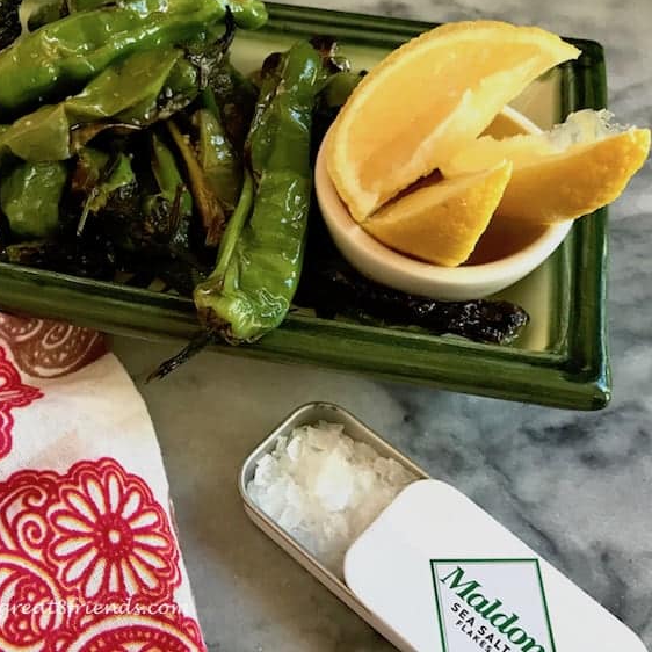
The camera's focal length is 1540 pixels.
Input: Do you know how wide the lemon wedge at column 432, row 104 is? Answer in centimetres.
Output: 3.3 centimetres
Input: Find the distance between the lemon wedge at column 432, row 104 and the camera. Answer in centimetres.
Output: 42.7 centimetres
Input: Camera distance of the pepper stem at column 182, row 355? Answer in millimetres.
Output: 419 millimetres
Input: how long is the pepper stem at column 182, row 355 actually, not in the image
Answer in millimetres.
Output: 23 millimetres
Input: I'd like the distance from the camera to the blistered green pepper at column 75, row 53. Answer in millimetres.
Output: 458 millimetres
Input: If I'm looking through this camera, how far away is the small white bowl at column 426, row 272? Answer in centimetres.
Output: 42.2 centimetres
